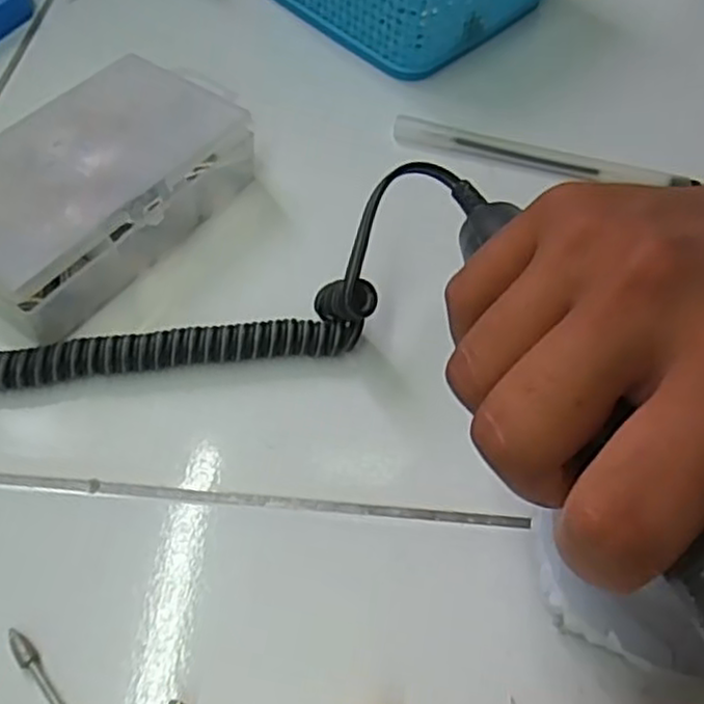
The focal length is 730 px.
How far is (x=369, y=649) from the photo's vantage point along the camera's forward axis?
0.745ft

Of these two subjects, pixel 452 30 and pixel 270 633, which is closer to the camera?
pixel 270 633

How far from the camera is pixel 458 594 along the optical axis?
0.775 ft

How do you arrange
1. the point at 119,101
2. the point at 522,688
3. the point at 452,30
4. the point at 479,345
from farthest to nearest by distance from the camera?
the point at 452,30 > the point at 119,101 > the point at 522,688 > the point at 479,345

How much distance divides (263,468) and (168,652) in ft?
0.196

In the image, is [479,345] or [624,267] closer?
[624,267]

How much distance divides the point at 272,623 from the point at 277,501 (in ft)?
0.121

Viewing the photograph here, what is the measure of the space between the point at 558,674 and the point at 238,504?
0.360 feet

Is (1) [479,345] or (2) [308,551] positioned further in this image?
(2) [308,551]

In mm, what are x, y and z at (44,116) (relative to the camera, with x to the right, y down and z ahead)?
(-121, -94, 283)

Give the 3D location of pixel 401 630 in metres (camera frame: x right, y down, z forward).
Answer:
(0.015, 0.083, 0.230)

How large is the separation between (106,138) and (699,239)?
0.217 m

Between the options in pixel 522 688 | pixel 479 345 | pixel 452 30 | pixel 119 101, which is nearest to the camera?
pixel 479 345

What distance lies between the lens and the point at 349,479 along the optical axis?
25.2 cm

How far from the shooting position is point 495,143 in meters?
0.329

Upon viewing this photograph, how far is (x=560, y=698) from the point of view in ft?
0.725

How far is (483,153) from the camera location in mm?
330

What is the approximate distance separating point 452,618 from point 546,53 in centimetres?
29.9

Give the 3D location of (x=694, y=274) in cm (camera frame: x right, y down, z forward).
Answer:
(7.2, -1.7, 15.0)

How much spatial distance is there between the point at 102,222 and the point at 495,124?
0.193 m

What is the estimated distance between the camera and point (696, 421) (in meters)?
0.143

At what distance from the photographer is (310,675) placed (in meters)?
0.221

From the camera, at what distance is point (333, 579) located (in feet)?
0.776
